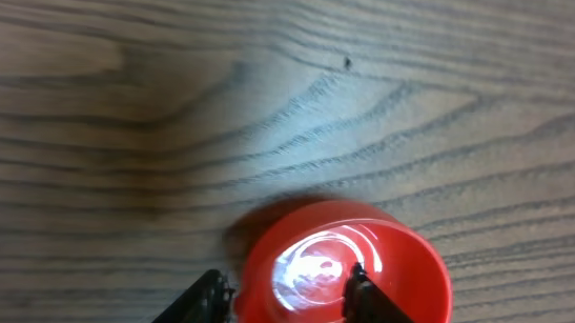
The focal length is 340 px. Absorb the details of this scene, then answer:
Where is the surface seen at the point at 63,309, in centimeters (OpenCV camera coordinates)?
(-7.6, 5.0, 11.4)

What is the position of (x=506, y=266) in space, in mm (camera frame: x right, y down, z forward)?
(93, 45, 142)

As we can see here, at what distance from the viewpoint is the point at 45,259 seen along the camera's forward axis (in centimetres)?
11.2

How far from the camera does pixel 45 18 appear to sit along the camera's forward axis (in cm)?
10.5

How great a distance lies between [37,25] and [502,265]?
192 millimetres

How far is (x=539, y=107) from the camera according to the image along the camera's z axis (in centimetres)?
13.8

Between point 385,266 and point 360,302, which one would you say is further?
point 385,266

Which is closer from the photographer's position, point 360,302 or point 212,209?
point 360,302

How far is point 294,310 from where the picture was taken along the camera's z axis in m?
0.119

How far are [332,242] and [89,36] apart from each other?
0.103 metres

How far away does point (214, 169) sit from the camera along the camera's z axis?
118mm

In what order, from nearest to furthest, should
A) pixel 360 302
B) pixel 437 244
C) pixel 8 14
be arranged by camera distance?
pixel 360 302
pixel 8 14
pixel 437 244

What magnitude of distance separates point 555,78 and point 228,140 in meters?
0.134

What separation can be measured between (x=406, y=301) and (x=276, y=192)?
58mm

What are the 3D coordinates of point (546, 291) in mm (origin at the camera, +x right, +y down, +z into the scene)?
(114, 57, 147)

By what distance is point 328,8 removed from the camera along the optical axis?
0.393ft

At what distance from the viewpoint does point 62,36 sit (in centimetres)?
10.7

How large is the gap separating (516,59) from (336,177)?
86 mm

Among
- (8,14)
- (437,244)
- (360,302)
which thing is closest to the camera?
(360,302)

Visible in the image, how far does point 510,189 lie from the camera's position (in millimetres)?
139

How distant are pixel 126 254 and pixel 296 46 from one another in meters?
0.092

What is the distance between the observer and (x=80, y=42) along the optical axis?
10.8cm

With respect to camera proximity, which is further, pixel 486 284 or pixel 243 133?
pixel 486 284
